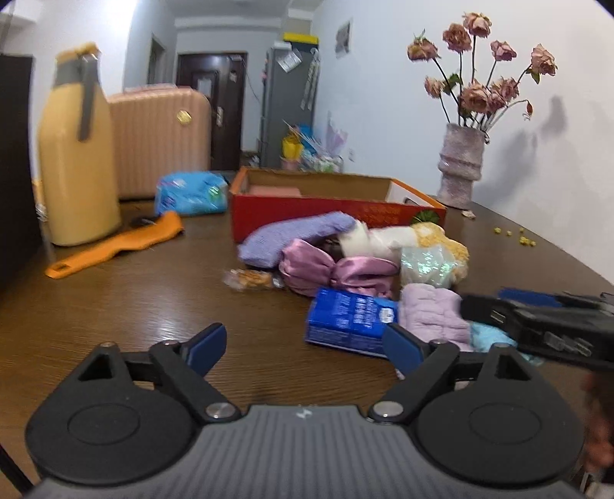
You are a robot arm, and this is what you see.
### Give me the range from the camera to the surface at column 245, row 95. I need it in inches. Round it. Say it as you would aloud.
One hundred sixty-one inches.

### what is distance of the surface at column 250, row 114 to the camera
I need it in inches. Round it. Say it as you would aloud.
One hundred sixty-seven inches.

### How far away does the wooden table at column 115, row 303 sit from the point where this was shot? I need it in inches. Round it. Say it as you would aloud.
Ten inches.

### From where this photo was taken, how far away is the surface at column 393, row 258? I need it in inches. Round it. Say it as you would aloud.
Thirteen inches.

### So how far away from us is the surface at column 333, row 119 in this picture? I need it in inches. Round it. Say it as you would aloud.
Ninety-two inches.

